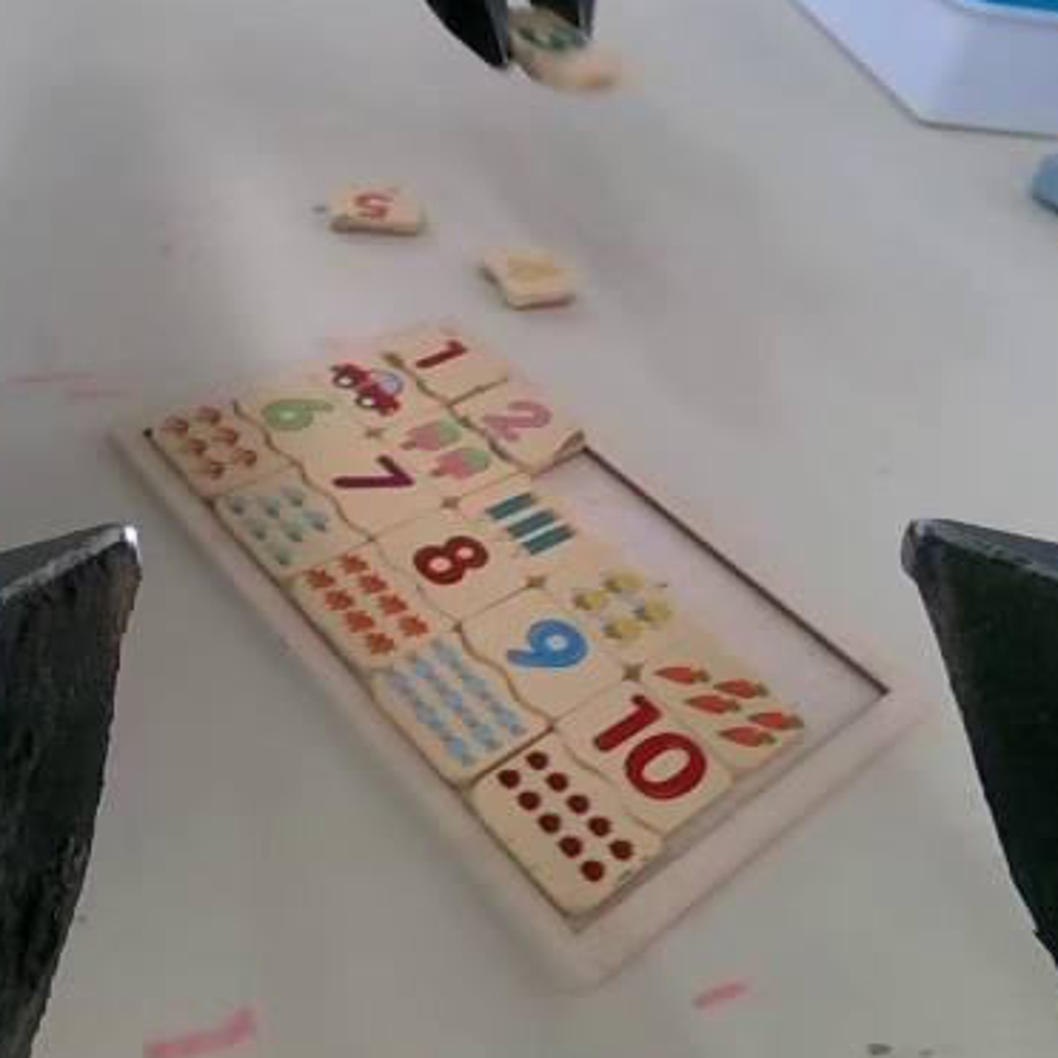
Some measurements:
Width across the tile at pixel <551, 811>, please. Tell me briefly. The tile at pixel <551, 811> is approximately 3.6 cm in width.
